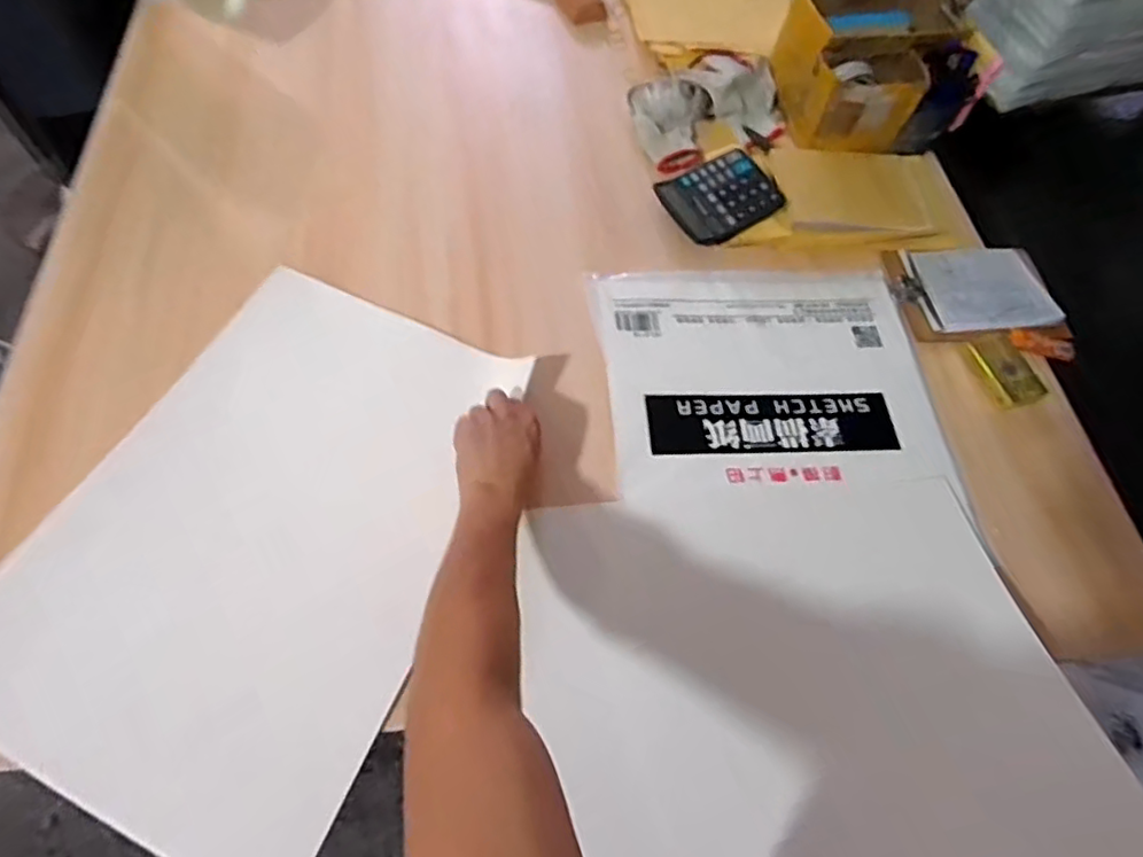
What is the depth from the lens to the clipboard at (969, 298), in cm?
89.4
